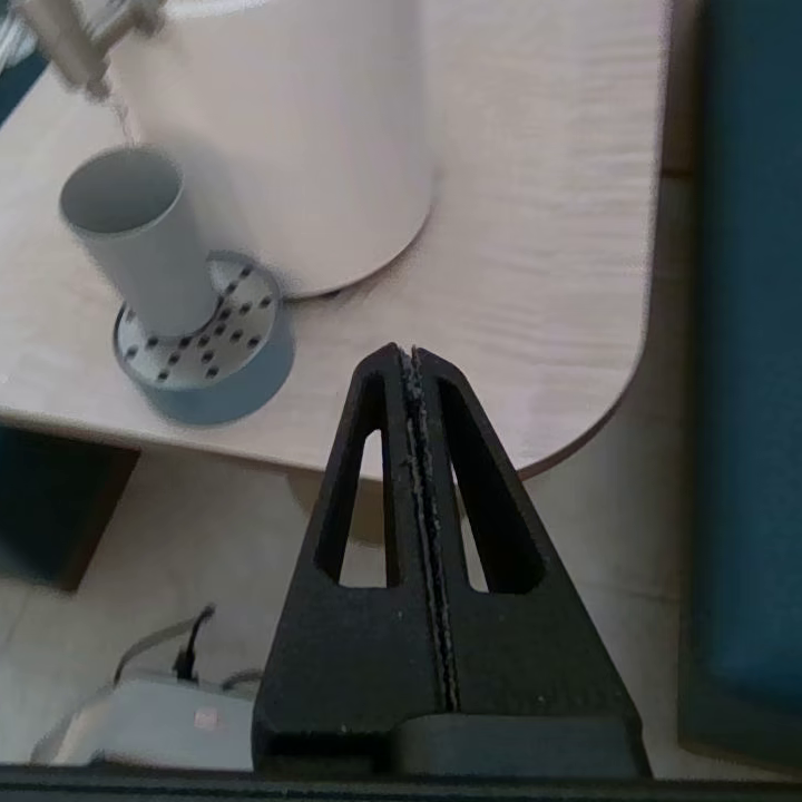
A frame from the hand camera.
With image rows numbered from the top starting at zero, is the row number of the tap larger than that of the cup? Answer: No
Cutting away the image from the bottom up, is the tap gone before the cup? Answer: No
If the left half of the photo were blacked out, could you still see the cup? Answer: No
